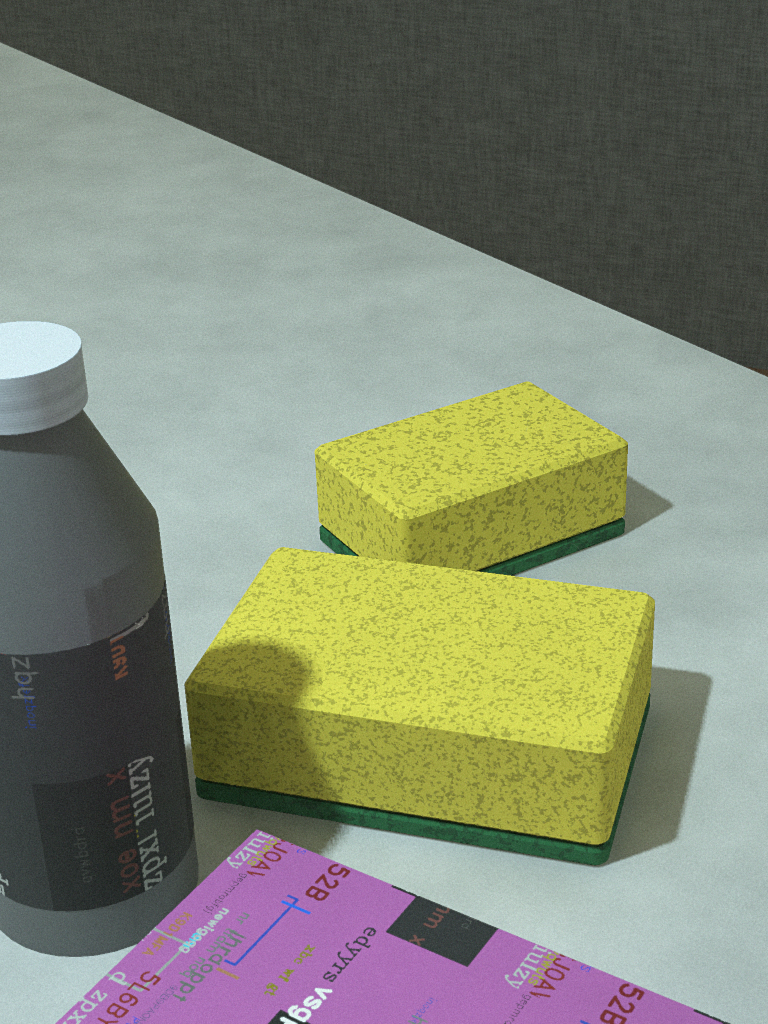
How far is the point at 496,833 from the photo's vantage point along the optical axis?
0.446 meters

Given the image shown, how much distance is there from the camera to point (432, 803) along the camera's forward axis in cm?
44.6

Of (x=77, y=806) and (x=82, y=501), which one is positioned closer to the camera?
(x=82, y=501)

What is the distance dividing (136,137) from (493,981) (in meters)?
0.727

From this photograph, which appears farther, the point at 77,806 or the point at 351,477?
the point at 351,477

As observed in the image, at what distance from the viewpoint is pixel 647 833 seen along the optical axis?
452 mm

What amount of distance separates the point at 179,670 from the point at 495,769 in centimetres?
12.9

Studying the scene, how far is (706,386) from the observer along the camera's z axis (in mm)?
683

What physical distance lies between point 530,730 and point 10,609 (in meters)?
0.135

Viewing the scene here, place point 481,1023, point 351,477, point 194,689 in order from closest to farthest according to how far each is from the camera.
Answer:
point 481,1023, point 194,689, point 351,477

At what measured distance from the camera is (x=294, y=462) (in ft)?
2.097

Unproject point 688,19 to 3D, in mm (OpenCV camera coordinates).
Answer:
(469, -758, 2638)

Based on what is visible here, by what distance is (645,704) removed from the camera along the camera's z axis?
48.6 cm

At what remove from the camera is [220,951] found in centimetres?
36.9

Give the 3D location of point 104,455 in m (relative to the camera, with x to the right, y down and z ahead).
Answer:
(-0.062, -0.013, 0.379)

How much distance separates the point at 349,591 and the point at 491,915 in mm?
105

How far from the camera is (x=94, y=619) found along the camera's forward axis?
0.376 m
